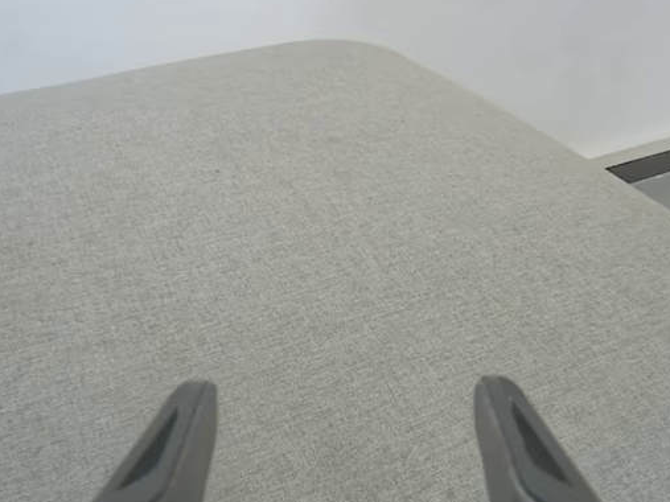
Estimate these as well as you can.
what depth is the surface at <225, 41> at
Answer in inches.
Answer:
That's 28.2 inches.
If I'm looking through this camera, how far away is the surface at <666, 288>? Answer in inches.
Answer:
Depth: 10.5 inches.
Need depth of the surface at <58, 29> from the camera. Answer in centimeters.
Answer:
That's 65.9 centimeters.
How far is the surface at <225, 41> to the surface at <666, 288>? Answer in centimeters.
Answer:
I'd say 56.0 centimeters.
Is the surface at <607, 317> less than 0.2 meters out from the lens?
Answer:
no
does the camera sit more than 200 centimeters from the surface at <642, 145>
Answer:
no
